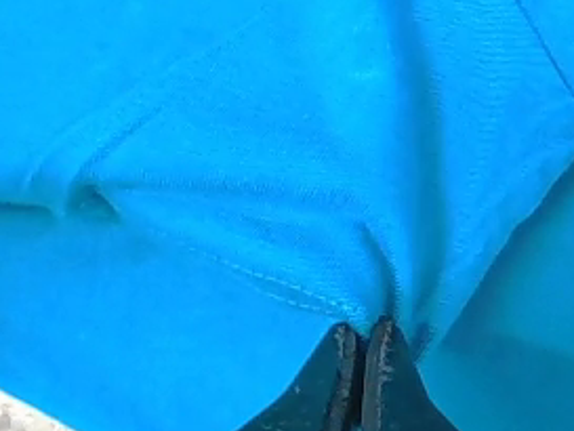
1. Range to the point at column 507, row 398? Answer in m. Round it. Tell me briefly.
It's roughly 0.17 m from the lens.
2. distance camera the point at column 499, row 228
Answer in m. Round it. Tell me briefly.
Its depth is about 0.15 m.
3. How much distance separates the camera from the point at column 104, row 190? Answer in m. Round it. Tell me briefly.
The point at column 104, row 190 sits about 0.17 m away.
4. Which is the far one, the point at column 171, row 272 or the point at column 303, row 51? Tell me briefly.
The point at column 171, row 272, it's more distant.
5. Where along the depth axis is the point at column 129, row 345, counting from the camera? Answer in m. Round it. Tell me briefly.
It's roughly 0.19 m from the lens.
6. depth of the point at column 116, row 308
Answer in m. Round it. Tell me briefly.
Approximately 0.19 m.
